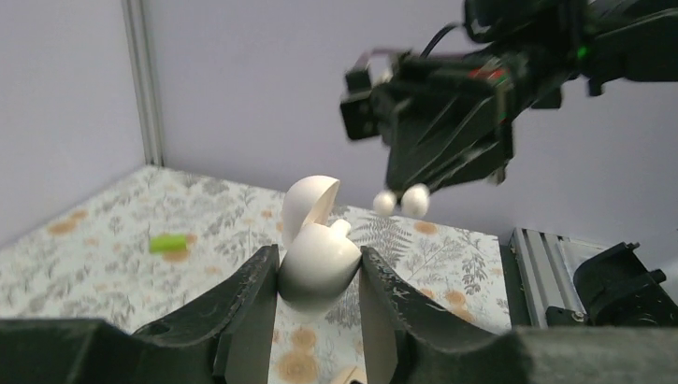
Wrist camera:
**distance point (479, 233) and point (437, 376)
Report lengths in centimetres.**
The distance is about 70.5 centimetres.

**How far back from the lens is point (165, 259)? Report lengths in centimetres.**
That's 56.5 centimetres.

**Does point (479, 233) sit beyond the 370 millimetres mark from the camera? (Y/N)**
Y.

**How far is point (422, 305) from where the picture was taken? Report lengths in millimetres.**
Estimated at 90 millimetres.

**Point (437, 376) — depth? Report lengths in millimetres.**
It's about 48 millimetres away.

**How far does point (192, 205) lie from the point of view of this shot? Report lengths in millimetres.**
Maybe 705 millimetres.

